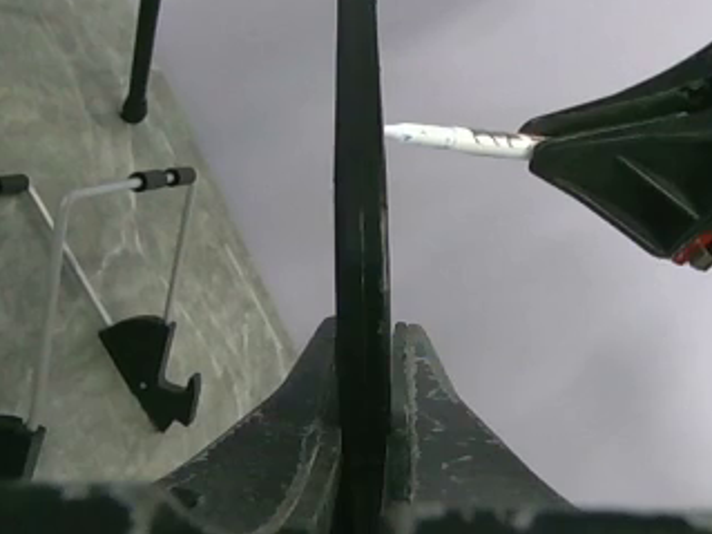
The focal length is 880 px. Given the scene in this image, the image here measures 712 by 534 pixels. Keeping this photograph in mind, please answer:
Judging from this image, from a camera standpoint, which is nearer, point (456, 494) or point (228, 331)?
point (456, 494)

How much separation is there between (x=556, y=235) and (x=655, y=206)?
1.355 ft

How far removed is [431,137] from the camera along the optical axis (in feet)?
1.082

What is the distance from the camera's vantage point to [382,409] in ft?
0.329

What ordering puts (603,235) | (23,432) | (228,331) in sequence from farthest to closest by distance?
1. (603,235)
2. (228,331)
3. (23,432)

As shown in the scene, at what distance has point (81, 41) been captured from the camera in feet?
2.223

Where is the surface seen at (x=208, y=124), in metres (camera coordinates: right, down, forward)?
(-0.137, -0.135, 0.829)

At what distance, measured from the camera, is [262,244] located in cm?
82.8

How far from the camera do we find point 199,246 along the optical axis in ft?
2.318

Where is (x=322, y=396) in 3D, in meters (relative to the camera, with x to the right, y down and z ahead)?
(-0.004, 0.015, 0.106)

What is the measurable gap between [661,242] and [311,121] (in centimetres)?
49.1

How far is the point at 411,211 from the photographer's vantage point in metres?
0.795

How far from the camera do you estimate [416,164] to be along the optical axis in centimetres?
78.9

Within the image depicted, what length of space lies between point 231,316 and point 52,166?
0.196 m

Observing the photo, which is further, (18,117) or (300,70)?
(300,70)

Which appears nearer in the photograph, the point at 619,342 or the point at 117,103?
the point at 117,103

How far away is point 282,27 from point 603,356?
0.418 m

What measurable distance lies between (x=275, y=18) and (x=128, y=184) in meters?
0.267

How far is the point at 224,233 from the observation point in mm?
765

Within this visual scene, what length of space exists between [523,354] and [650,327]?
0.377 feet

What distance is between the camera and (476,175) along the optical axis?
0.778 m

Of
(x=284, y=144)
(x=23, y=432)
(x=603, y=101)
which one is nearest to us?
(x=603, y=101)

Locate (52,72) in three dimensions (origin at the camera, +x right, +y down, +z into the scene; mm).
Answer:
(-209, -135, 614)
